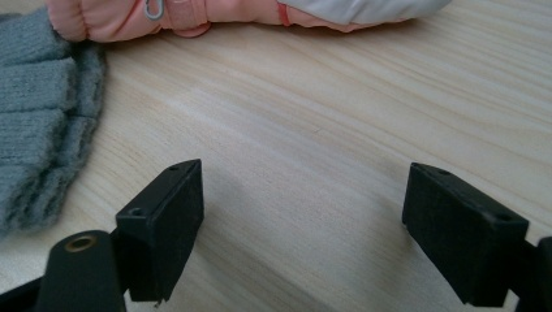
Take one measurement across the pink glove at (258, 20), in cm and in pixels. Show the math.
Real span ≈ 14.6 cm
Edge pixels: (51, 20), (399, 20)
Span in the image = 399 − 51 = 348 px
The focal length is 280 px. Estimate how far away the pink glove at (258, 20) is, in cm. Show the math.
Depth = focal length × real span ÷ span in the image = 280 × 14.6 ÷ 348 = 11.7 cm
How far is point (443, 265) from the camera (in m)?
0.074
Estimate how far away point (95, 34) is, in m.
0.122
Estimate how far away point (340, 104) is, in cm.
13.0
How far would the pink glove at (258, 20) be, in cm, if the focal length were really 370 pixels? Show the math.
Depth = focal length × real span ÷ span in the image = 370 × 14.6 ÷ 348 = 15.5 cm
